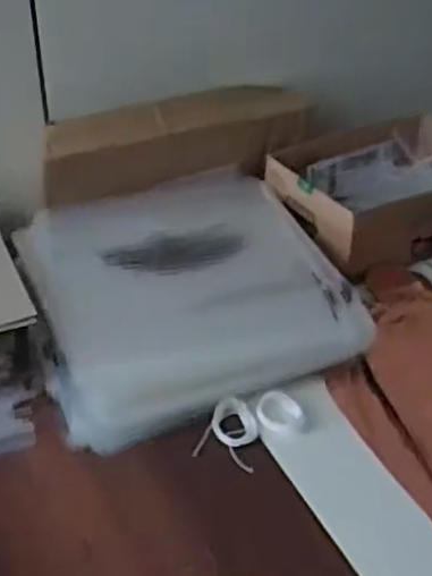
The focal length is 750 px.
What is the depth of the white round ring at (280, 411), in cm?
50.7
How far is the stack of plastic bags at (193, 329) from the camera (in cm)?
59.0
